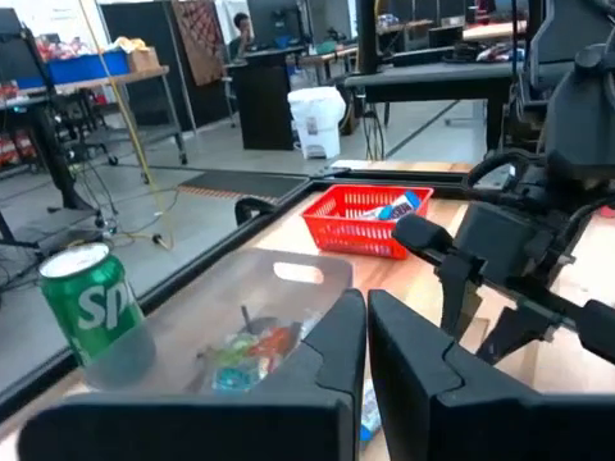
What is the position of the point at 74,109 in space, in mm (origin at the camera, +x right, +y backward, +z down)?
(-2537, -4645, -1324)

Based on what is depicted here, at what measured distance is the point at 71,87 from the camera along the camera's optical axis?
3.747m

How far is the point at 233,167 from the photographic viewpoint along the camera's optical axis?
13.732ft

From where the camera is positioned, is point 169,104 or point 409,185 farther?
point 169,104

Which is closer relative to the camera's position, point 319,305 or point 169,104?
point 319,305

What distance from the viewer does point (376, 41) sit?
1.043 metres

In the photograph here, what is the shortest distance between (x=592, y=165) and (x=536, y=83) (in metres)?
0.108

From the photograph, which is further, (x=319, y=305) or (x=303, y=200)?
(x=303, y=200)

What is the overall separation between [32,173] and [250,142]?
102.03 inches

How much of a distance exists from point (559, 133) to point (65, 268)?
37.7 cm

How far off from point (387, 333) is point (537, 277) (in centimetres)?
24.0

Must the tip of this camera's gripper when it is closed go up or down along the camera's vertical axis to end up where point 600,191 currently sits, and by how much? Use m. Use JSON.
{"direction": "up", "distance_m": 0.045}

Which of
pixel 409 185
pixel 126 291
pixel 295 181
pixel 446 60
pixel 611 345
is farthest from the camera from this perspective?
pixel 295 181

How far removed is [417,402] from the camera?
0.063 meters

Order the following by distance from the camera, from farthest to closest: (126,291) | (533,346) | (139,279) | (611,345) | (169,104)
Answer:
(169,104) > (139,279) > (126,291) > (533,346) > (611,345)

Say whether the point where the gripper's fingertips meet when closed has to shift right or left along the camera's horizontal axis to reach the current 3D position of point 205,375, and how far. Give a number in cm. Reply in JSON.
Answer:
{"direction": "left", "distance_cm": 10.5}

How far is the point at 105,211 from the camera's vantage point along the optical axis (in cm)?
347.1

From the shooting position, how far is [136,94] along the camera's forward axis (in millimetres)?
4467

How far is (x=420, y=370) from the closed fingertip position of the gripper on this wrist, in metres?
0.045

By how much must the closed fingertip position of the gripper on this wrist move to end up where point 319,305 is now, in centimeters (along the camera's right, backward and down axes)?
(-0.3, -29.4, 5.3)

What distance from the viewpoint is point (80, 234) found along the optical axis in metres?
3.124

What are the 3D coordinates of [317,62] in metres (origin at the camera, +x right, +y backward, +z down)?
(0.107, -4.423, -1.792)

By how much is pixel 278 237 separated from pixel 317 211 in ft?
0.265

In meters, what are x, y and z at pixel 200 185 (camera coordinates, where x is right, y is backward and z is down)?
(-0.967, -3.827, -0.413)

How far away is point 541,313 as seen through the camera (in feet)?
0.861

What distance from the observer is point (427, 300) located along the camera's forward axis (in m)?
0.430

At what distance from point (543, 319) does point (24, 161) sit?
18.655 feet
